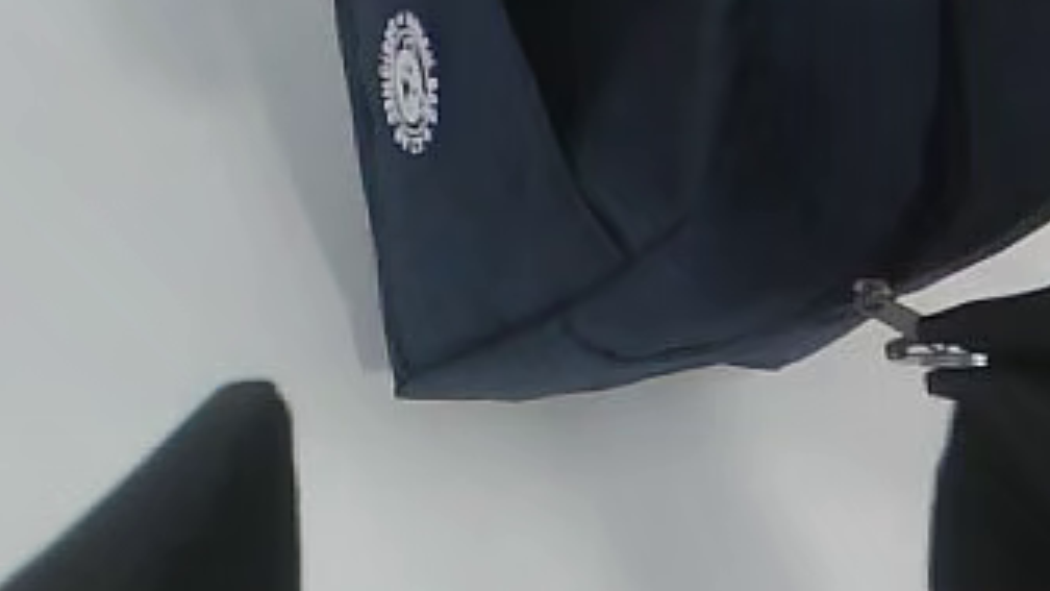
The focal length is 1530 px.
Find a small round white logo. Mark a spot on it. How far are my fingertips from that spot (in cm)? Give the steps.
Where the fingertips would meet: pixel (620, 488), depth ≈ 12.0 cm
Small round white logo: pixel (407, 64), depth ≈ 35.2 cm
Ahead = object depth - fingertip depth = 35.2 - 12.0 = 23.2 cm
Right of the fingertips ≈ -4.4 cm
Down from the fingertips ≈ -3.6 cm
Straight-line distance = sqrt(ahead^2 + right^2 + down^2) = sqrt(23.2^2 + (-4.4)^2 + (-3.6)^2) = 23.9 cm
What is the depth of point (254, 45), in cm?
42.1
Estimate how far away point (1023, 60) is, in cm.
24.5
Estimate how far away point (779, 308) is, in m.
0.272
